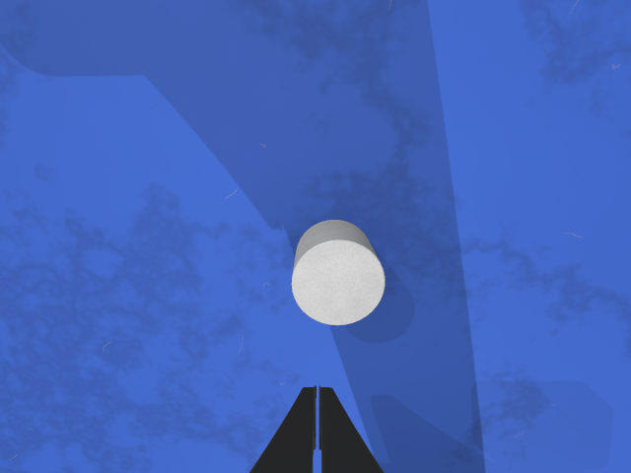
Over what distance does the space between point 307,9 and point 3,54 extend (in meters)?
0.122

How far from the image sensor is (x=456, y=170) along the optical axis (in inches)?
5.72

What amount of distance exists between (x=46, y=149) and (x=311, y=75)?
118 mm

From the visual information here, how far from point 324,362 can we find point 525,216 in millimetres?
122

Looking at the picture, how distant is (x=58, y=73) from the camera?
13.3 centimetres

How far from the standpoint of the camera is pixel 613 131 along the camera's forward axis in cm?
14.1

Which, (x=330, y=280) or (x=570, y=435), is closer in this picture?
(x=330, y=280)

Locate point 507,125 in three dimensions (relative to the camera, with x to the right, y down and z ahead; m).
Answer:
(0.082, -0.047, 0.140)

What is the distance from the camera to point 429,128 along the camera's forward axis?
14.0 centimetres

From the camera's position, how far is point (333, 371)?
176mm

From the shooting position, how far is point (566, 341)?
0.171 m

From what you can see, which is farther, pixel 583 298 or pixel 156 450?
pixel 156 450

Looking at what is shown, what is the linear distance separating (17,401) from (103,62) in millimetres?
186

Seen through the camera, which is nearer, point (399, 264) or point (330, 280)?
point (330, 280)

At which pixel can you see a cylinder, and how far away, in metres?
[336, 274], 0.125 metres

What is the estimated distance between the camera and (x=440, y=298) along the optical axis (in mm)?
164

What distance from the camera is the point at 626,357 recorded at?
17.4 centimetres

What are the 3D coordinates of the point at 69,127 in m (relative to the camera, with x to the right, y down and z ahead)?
(-0.104, -0.046, 0.139)
